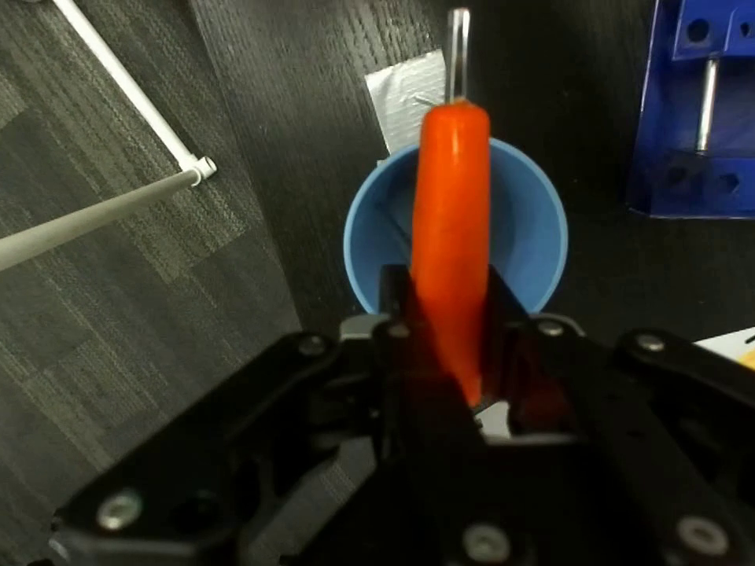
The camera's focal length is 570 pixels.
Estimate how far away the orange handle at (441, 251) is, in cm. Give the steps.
Real size ~ 2.1 cm
Endpoints: (412, 251), (489, 253)
Size in the image = sqrt((489 - 412)**2 + (253 - 251)**2) = 77 px
Depth = focal length * real size / size in the image = 570 * 2.1 / 77 = 15.5 cm
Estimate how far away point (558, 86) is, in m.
0.34
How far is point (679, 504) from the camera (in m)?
0.08
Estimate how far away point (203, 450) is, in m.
0.09
